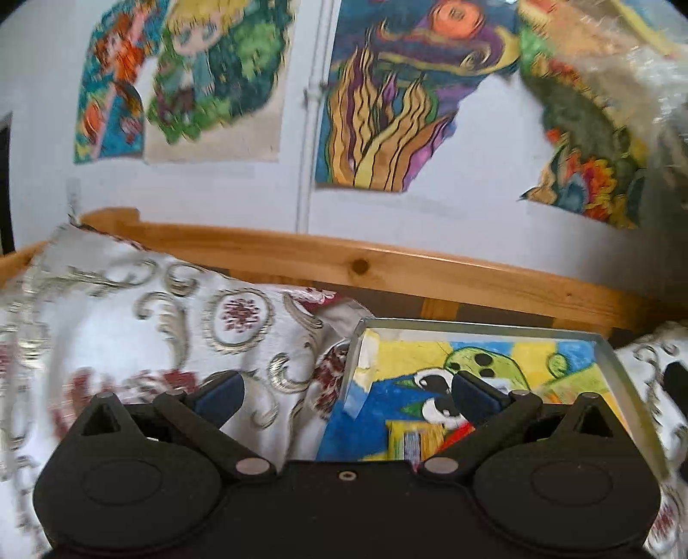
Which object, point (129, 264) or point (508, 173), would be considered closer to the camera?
point (129, 264)

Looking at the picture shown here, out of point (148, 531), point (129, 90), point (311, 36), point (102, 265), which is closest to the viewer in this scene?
point (148, 531)

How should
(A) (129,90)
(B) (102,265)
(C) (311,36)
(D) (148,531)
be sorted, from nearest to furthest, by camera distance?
(D) (148,531)
(B) (102,265)
(C) (311,36)
(A) (129,90)

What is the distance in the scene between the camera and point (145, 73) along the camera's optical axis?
0.384 m

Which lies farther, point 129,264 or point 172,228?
point 172,228

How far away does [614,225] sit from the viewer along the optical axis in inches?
14.75

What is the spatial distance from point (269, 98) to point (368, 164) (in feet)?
0.581

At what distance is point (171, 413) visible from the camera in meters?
0.079

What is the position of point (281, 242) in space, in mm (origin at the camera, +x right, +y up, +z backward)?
(-84, 68, -398)

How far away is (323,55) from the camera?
35.6 centimetres

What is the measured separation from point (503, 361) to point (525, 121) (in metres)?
0.333

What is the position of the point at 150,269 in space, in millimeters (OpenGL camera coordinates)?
(-197, 27, -277)

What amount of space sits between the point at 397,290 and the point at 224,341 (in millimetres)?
216

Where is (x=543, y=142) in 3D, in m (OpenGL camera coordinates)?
(0.278, 0.219, -0.358)

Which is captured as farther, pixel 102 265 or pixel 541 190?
pixel 541 190

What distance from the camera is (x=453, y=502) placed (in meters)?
0.049

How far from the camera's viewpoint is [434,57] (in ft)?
1.109

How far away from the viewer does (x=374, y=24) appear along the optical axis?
329 mm

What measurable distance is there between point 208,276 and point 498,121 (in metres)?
0.418

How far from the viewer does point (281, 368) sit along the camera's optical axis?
0.293m

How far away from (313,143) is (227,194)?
0.507 ft

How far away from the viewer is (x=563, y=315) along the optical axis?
1.223 feet

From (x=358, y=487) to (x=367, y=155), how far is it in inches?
16.52
